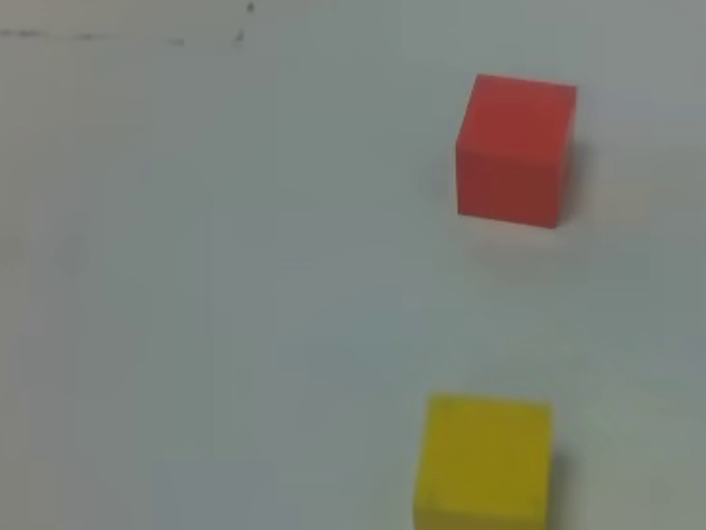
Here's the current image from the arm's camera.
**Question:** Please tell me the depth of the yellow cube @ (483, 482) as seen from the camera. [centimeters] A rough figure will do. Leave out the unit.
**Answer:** 34

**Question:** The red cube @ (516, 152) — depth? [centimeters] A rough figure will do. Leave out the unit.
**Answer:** 42

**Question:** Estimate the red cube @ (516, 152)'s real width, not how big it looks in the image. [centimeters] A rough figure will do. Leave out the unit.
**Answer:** 4

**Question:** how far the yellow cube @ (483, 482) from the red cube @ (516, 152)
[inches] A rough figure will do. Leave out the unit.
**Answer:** 5

